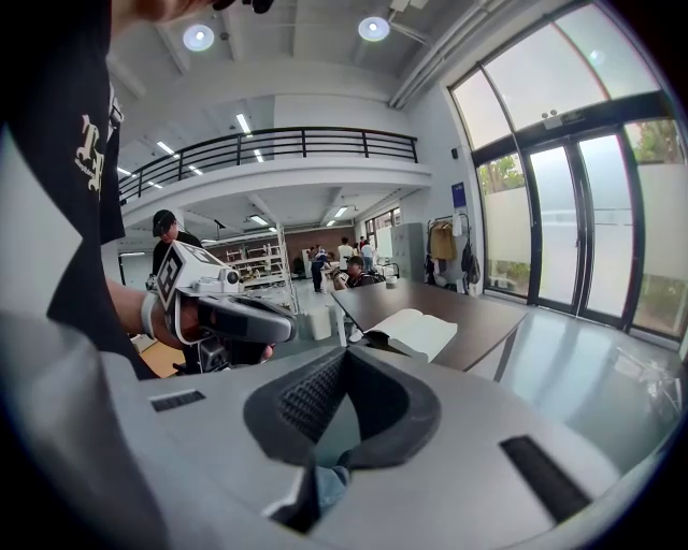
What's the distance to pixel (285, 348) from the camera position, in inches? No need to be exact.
The depth is 77 inches.

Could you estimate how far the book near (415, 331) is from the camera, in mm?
That's 612 millimetres.

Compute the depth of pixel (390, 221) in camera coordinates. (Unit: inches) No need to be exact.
Close to 215 inches.

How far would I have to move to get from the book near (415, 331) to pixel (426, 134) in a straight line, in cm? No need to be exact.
roughly 445 centimetres

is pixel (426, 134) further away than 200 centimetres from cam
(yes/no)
Yes

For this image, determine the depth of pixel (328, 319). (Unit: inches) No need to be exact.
82 inches.

